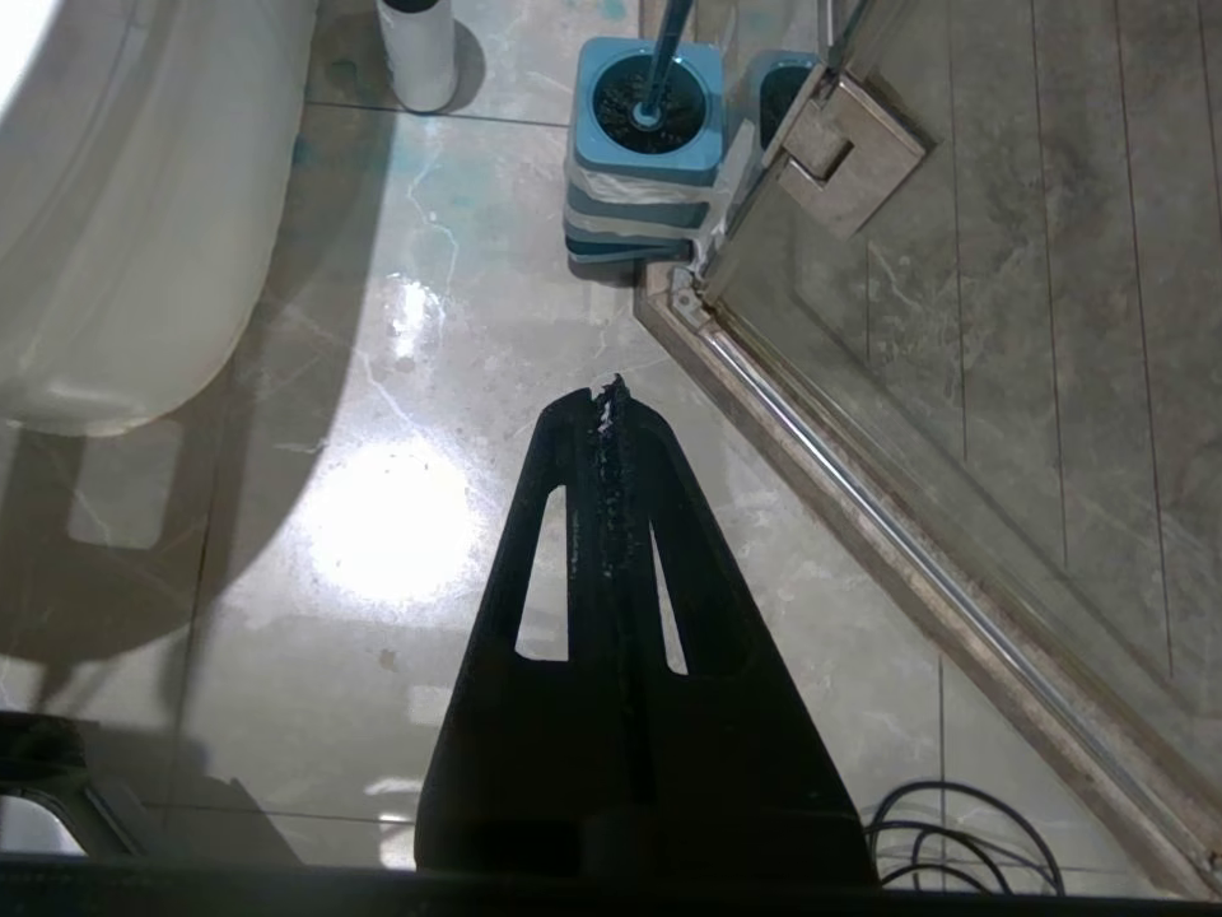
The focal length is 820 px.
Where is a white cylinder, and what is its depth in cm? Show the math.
Pixel: (416, 59)
Endpoints: (387, 57), (455, 55)
Span in the image = sqrt((455 - 387)^2 + (57 - 55)^2) = 68 px
Physical span ≈ 5.5 cm
Distance from the camera = focal length * physical span / span in the image = 820 * 5.5 / 68 = 66.3 cm
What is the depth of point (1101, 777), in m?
0.543
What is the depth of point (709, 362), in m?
0.600
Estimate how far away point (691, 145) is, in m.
0.537
